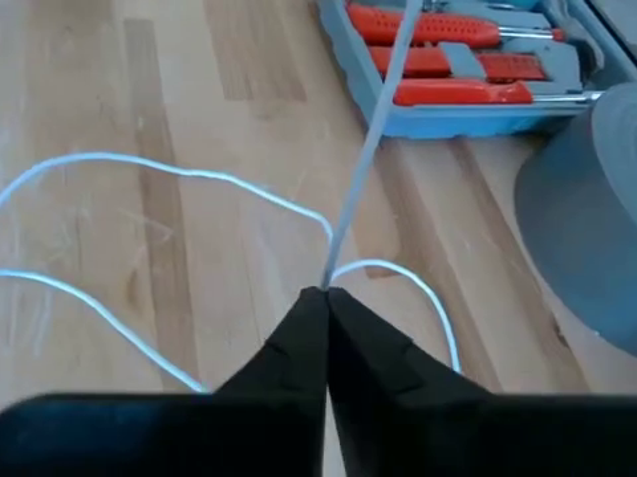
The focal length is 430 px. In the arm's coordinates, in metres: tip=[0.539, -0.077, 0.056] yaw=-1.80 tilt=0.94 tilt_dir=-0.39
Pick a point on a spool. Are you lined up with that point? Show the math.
Spool: pixel (612, 190)
Going straight down, the gripper lands at: (280, 367)
Offset right in the picture ≈ 0.128 m
Offset up in the picture ≈ 0.067 m
Picture right, in the arm's axes = (cos(yaw), sin(yaw)) = (cos(-1.80), sin(-1.80)) = (-0.227, -0.974)
Picture up, in the arm's axes = (-sin(yaw), cos(yaw)) = (0.974, -0.227)
Move = offset right × picture right + offset up × picture up = 0.128 × (-0.227, -0.974) + 0.067 × (0.974, -0.227) = (0.036, -0.140) m
Goal = tip + move = (0.539, -0.077) + (0.036, -0.140) = (0.575, -0.217) m
Distance to move = √(0.036² + (-0.140)²) = 0.145 m
Lined up (within 0.02 m)? 0.145 ≥ 0.02, so no
